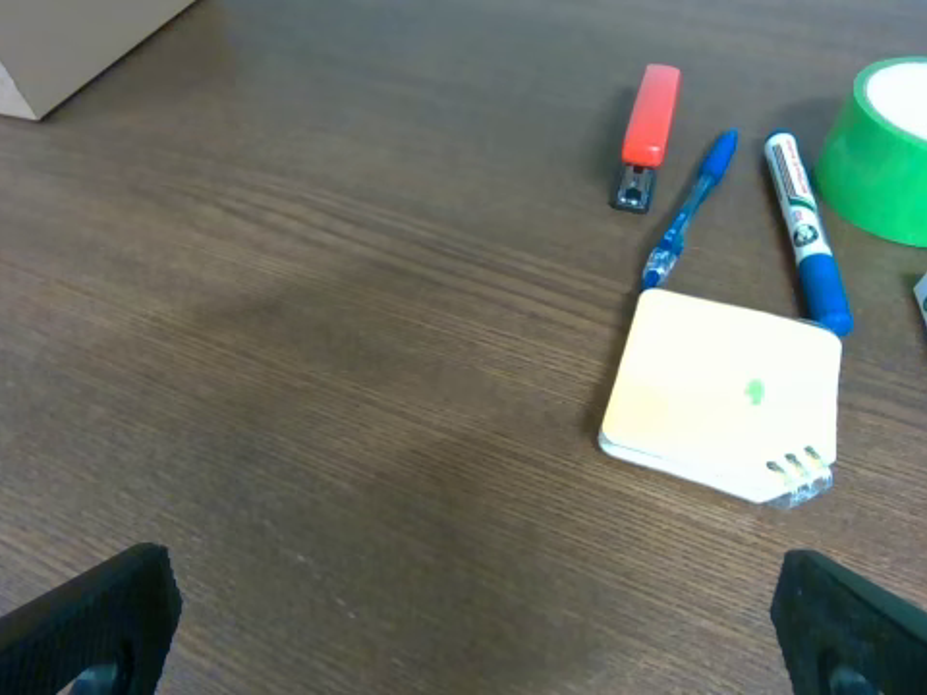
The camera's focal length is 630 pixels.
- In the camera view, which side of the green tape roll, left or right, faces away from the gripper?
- right
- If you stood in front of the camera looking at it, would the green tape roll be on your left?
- yes
